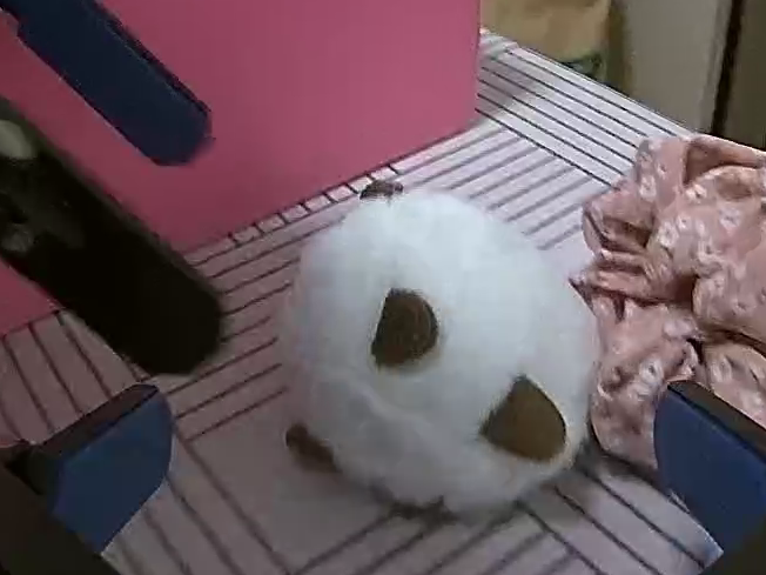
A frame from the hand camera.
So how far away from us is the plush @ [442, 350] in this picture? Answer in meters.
0.183 m.
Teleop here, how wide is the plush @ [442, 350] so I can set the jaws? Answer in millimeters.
77 mm.
